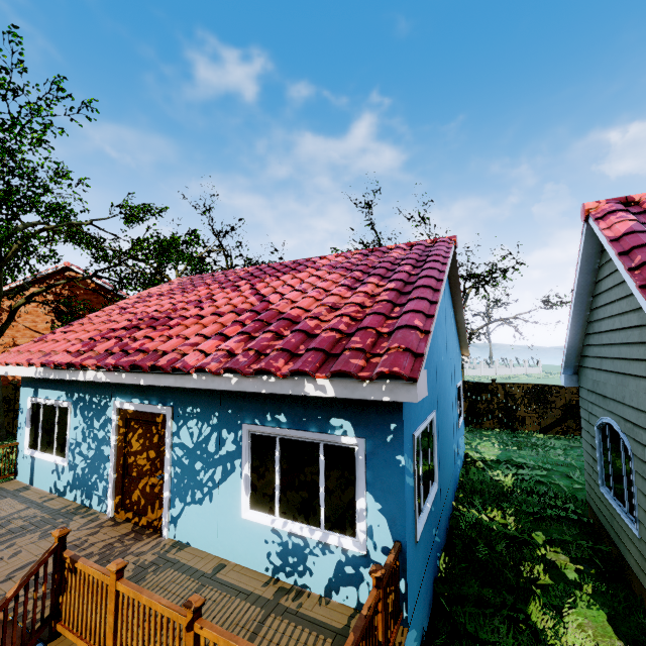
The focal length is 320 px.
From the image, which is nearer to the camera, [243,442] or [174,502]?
[243,442]

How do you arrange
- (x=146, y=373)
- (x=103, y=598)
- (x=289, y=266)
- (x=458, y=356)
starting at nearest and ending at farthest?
1. (x=103, y=598)
2. (x=146, y=373)
3. (x=289, y=266)
4. (x=458, y=356)

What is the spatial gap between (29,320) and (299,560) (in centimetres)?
2524

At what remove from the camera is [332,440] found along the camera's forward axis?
14.3 feet

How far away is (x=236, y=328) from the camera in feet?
19.3

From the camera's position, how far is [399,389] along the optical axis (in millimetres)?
3408

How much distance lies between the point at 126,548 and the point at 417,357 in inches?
224

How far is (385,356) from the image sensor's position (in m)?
3.73

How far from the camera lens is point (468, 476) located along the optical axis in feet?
31.7

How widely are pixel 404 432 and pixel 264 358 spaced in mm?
2040

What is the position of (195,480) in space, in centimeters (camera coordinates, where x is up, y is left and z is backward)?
(-267, 216, -545)

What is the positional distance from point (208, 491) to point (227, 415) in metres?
1.31

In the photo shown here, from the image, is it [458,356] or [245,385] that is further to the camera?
[458,356]

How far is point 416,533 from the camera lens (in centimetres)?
427

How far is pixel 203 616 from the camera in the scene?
13.0 ft

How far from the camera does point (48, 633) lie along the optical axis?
3.65 m

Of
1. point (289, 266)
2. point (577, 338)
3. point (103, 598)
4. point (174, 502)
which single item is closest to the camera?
point (103, 598)

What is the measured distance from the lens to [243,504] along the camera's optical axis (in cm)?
493

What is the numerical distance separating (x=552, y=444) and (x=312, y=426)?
13859mm

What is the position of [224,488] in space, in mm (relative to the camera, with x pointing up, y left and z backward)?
(-2637, 1572, -5160)

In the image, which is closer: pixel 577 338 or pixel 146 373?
pixel 146 373

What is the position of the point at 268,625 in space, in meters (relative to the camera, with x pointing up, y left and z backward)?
(-3.58, 0.64, -3.83)

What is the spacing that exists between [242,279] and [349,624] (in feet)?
27.0
